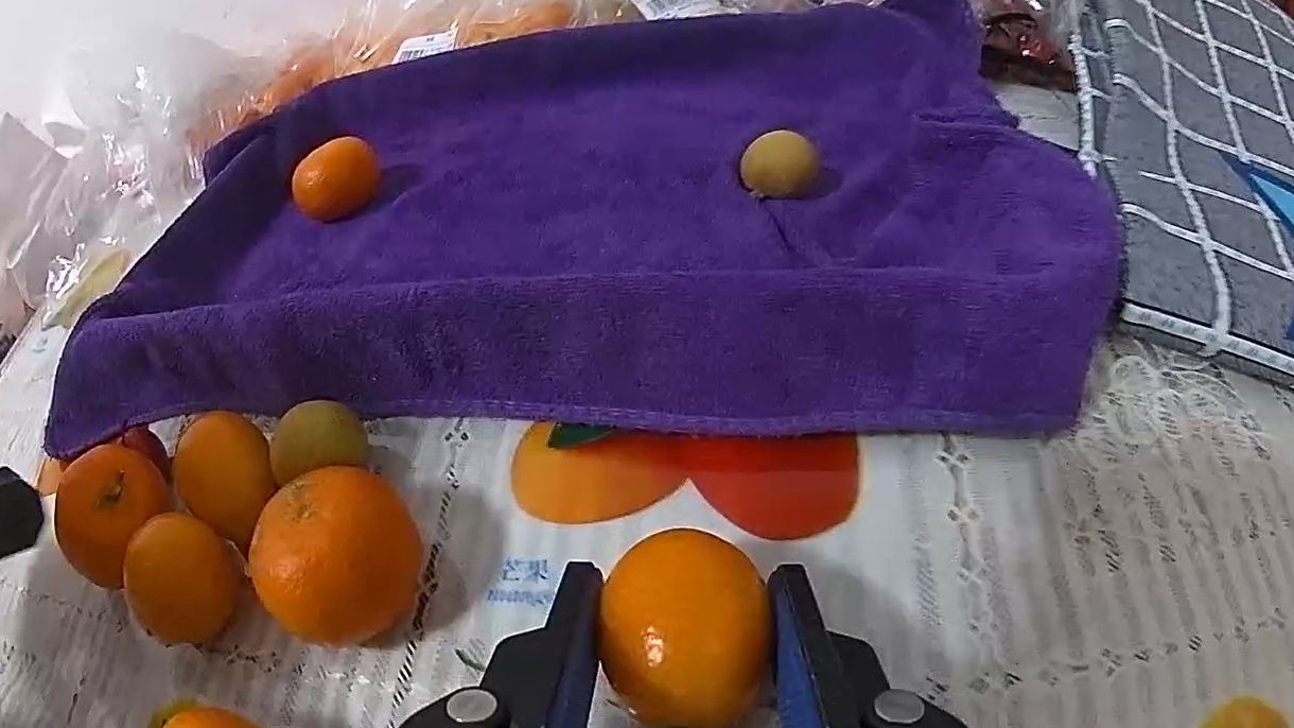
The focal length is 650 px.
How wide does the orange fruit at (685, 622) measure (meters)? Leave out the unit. 0.028
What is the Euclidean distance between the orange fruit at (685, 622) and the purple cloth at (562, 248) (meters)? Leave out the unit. 0.147
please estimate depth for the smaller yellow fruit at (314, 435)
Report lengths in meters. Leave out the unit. 0.145
